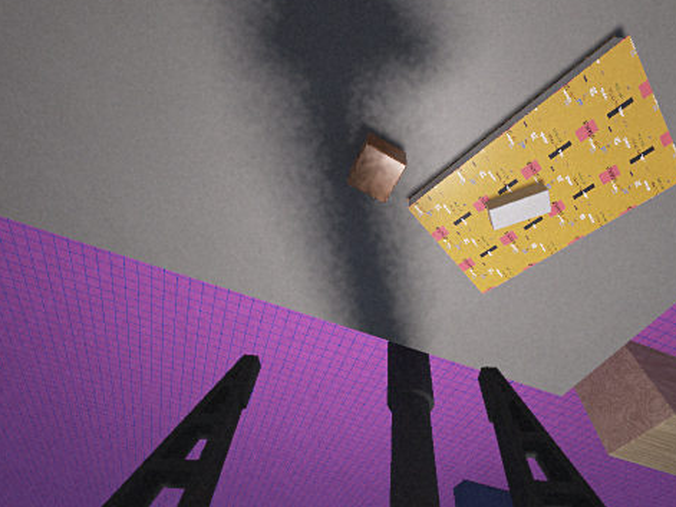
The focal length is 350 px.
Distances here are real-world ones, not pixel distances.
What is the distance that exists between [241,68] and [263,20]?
0.162 ft

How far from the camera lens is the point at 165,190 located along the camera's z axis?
48.3cm

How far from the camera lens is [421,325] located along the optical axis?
1.782ft

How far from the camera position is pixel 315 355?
156.4 centimetres

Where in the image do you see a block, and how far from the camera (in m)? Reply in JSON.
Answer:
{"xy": [376, 168], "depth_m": 0.379}

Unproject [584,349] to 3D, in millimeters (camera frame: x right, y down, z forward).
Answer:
(407, 159, 525)

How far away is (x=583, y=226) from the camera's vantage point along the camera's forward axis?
39.9 centimetres

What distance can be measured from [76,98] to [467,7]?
429mm

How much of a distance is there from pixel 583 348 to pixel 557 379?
83mm

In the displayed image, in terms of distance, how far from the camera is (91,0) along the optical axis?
1.272ft

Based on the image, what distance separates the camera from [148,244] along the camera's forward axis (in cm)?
53.2

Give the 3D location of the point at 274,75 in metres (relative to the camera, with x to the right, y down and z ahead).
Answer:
(-0.063, -0.184, 0.395)

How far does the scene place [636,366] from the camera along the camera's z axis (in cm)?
115.6

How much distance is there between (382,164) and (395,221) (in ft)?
0.337

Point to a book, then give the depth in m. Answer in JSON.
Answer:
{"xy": [564, 150], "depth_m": 0.362}

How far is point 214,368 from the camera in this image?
170.0 centimetres
